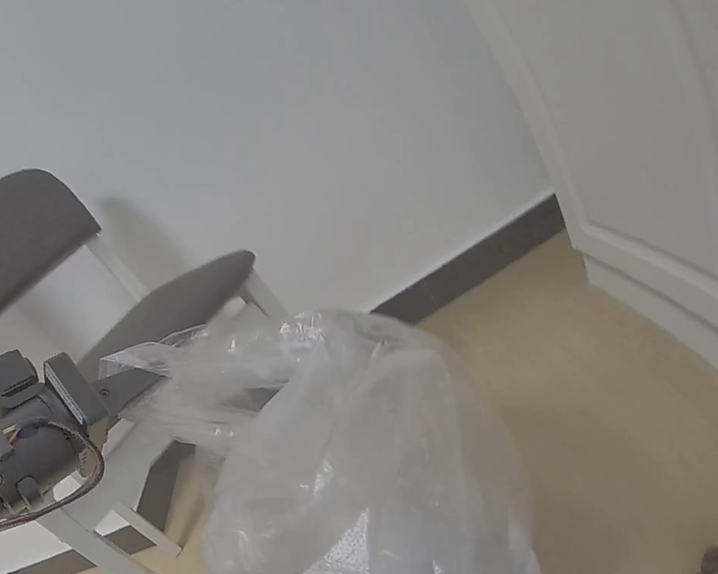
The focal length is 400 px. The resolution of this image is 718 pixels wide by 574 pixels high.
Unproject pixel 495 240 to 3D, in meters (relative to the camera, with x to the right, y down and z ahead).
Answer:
(0.315, -0.111, 0.948)

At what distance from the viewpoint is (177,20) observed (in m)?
0.643

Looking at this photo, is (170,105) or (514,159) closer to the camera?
(170,105)

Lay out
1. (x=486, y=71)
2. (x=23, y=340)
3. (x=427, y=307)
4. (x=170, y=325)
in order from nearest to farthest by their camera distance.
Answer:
(x=170, y=325), (x=23, y=340), (x=486, y=71), (x=427, y=307)

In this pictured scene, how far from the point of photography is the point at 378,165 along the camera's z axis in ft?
2.727

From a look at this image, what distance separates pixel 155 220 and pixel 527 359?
76.4cm

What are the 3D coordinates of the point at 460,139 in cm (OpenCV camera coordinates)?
(21.9, -30.5, 85.2)

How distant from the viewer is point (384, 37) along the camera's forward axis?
74.8 cm

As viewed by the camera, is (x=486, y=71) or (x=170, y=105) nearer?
(x=170, y=105)

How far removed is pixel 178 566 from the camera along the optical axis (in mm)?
614

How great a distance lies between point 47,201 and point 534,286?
3.199 feet

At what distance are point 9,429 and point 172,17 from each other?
780 mm

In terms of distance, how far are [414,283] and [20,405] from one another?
2.759 ft

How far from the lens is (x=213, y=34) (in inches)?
26.40

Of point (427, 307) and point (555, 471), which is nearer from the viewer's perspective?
point (555, 471)

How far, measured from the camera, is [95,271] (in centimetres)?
73.4

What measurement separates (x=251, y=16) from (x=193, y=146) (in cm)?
27.4

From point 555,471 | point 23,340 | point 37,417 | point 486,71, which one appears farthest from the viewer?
point 486,71

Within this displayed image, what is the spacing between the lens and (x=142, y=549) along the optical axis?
69.2 centimetres

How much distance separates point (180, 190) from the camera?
750 millimetres

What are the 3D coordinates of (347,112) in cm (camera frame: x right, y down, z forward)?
(-0.8, -34.0, 78.2)

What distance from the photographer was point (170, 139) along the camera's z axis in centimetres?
71.3

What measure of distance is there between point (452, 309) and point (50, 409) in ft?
2.857
